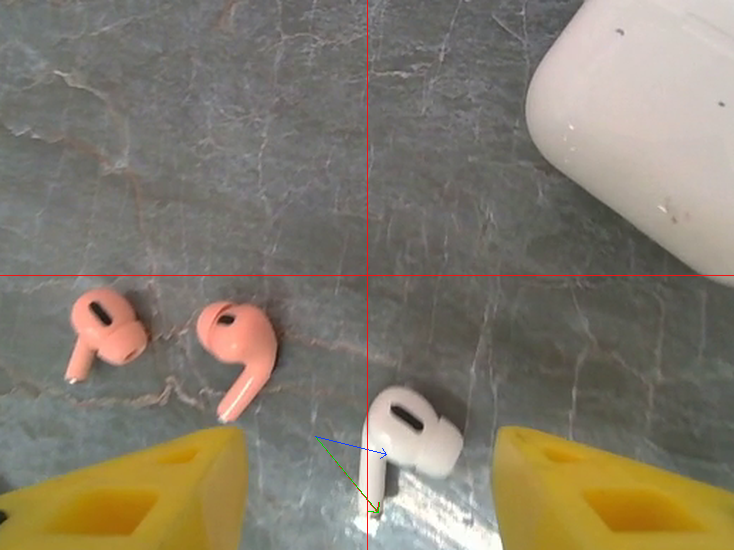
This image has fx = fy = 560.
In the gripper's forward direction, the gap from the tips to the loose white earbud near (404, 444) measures 2 centimeters.
